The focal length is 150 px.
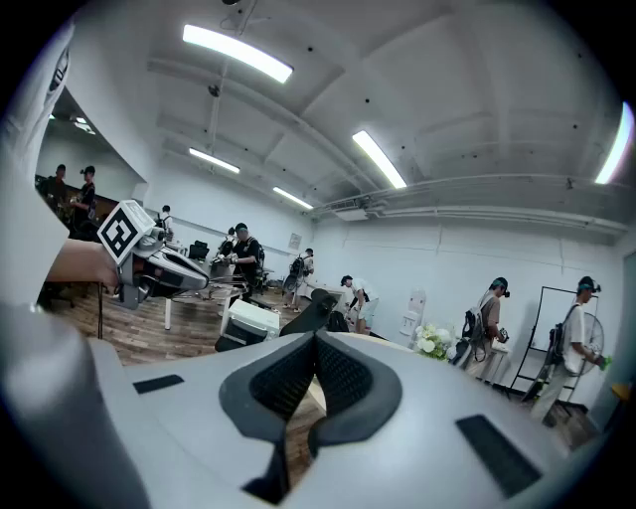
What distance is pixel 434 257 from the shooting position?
8.093 feet

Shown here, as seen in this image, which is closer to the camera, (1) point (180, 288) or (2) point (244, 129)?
(1) point (180, 288)

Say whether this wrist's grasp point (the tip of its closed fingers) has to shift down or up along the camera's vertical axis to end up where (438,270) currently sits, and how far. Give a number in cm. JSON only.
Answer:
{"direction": "down", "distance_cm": 22.9}

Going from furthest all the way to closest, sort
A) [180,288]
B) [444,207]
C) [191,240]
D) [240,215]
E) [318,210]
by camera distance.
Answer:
[318,210], [240,215], [191,240], [444,207], [180,288]

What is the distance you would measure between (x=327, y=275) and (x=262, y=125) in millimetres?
3981

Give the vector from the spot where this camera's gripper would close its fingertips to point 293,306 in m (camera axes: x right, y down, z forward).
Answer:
(-0.601, 1.190, 3.420)

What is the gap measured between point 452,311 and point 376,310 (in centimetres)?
152.8

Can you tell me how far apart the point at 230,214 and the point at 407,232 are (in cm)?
453.4

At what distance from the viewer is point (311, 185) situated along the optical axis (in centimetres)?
379.4

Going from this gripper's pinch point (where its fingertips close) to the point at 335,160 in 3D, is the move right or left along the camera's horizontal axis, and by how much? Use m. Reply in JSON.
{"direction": "right", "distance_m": 0.335}

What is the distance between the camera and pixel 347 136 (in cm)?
218.5

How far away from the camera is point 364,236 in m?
3.88

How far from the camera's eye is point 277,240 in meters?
4.63

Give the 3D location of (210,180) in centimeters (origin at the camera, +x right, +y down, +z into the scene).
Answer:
(-291.8, -203.3, 326.9)

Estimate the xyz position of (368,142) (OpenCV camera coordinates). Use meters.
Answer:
(0.586, -1.338, 1.476)

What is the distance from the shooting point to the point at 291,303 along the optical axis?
361.0cm

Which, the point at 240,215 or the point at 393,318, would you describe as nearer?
the point at 393,318

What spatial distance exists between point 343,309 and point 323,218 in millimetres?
3248

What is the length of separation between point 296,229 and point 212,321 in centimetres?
378.9

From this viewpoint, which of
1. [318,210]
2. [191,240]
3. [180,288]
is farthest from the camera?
[318,210]

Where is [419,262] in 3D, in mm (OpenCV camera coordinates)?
(2027, 143, 2668)

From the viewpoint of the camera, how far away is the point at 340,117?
1837mm

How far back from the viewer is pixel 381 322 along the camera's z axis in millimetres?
2901

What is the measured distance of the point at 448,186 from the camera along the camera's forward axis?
7.259 ft

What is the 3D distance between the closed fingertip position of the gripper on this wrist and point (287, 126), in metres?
2.91

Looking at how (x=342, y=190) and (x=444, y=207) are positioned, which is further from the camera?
(x=342, y=190)

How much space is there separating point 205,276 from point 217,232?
4.27m
